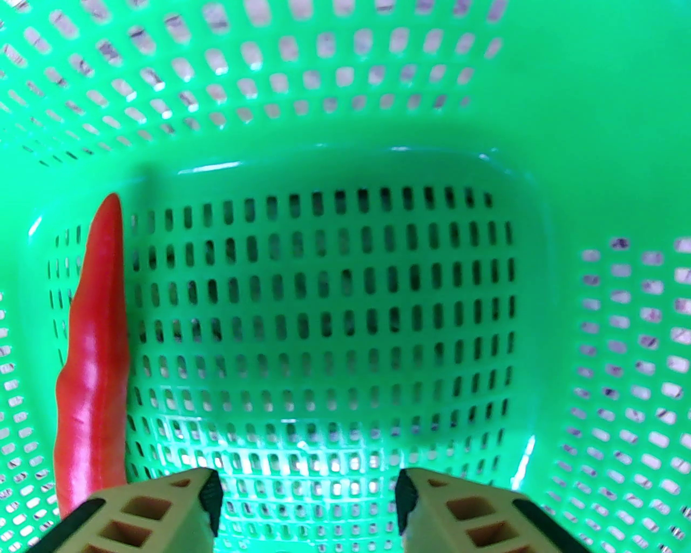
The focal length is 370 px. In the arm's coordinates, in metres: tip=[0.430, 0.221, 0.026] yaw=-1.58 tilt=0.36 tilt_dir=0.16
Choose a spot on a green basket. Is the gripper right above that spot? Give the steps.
Green basket: pixel (406, 229)
Going straight down, the gripper lands at: (323, 425)
Error right in the image ≈ 0.024 m
Error up in the image ≈ 0.062 m
Image right, in the arm's axes = (cos(yaw), sin(yaw)) = (cos(-1.58), sin(-1.58)) = (-0.009, -1.000)
Image up, in the arm's axes = (-sin(yaw), cos(yaw)) = (1.000, -0.009)
Move = error right · image right + error up · image up = 0.024 · (-0.009, -1.000) + 0.062 · (1.000, -0.009) = (0.062, -0.025) m
Target = tip + move = (0.430, 0.221) + (0.062, -0.025) = (0.492, 0.196) m
Distance to move = √(0.062² + (-0.025)²) = 0.067 m
Lined up (within 0.02 m)? 0.067 ≥ 0.02, so no
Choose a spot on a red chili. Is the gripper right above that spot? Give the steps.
Red chili: pixel (92, 380)
Going straight down, the gripper lands at: (323, 425)
Error right in the image ≈ -0.068 m
Error up in the image ≈ 0.018 m
Image right, in the arm's axes = (cos(yaw), sin(yaw)) = (cos(-1.58), sin(-1.58)) = (-0.009, -1.000)
Image up, in the arm's axes = (-sin(yaw), cos(yaw)) = (1.000, -0.009)
Move = error right · image right + error up · image up = -0.068 · (-0.009, -1.000) + 0.018 · (1.000, -0.009) = (0.019, 0.068) m
Target = tip + move = (0.430, 0.221) + (0.019, 0.068) = (0.449, 0.289) m
Distance to move = √(0.019² + 0.068²) = 0.071 m
Lined up (within 0.02 m)? 0.071 ≥ 0.02, so no
